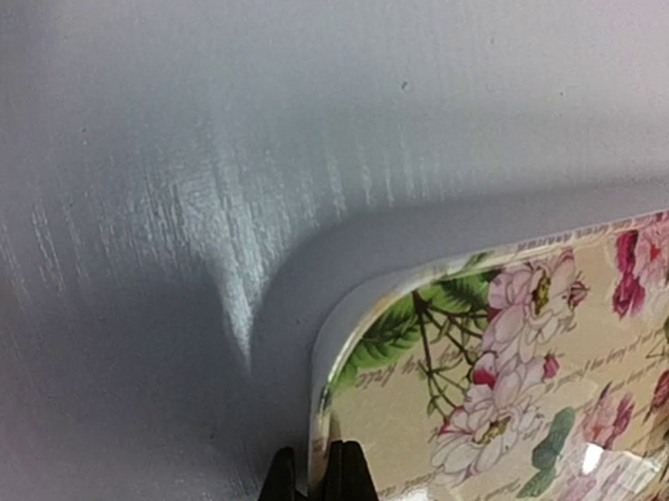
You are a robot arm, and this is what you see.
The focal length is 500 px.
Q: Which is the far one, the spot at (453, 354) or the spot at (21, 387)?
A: The spot at (453, 354).
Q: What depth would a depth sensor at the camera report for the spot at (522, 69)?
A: About 100 mm.
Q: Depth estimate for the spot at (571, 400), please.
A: About 146 mm.
